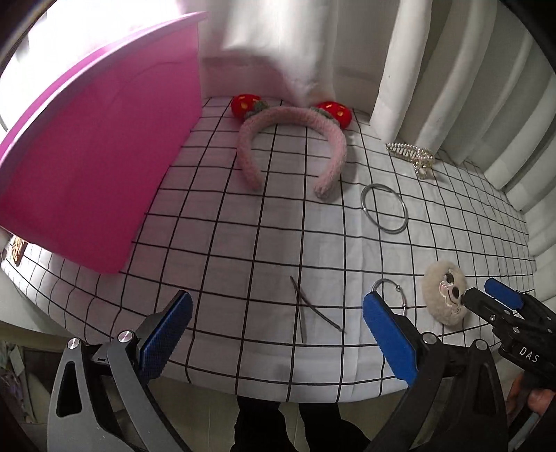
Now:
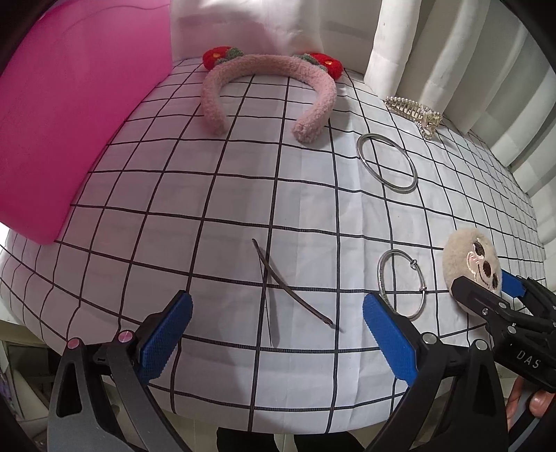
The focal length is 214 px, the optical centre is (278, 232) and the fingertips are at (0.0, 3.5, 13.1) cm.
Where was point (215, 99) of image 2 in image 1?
[251, 159]
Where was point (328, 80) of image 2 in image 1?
[340, 136]
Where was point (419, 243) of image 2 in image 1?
[404, 273]
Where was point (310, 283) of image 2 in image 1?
[326, 303]
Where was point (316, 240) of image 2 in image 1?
[330, 274]
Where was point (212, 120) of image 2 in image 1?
[252, 181]
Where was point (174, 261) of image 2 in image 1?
[235, 291]
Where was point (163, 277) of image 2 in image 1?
[227, 301]
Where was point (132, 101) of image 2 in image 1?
[174, 148]
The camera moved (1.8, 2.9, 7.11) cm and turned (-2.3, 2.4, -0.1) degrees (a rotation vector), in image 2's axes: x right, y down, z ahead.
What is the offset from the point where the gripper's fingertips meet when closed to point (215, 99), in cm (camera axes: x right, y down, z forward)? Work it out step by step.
Same point in image 1: (251, 159)
Lens distortion: too large to triangulate
Depth ≈ 16.8 cm
Right of the camera ≈ -5.9 cm
Down from the camera ≈ -12.6 cm
From the fingertips = (right, down, depth) - fingertips = (-5.9, -12.6, 16.8) - (0.0, 3.5, 13.1) = (-5.9, -16.1, 3.7) cm
Between the fingers? no
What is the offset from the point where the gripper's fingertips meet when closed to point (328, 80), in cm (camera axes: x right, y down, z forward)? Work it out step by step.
Same point in image 1: (340, 136)
Lens distortion: too large to triangulate
Depth ≈ 19.0 cm
Right of the camera ≈ 5.6 cm
Down from the camera ≈ -17.1 cm
From the fingertips = (right, down, depth) - fingertips = (5.6, -17.1, 19.0) - (0.0, 3.5, 13.1) = (5.6, -20.6, 5.9) cm
Between the fingers? no
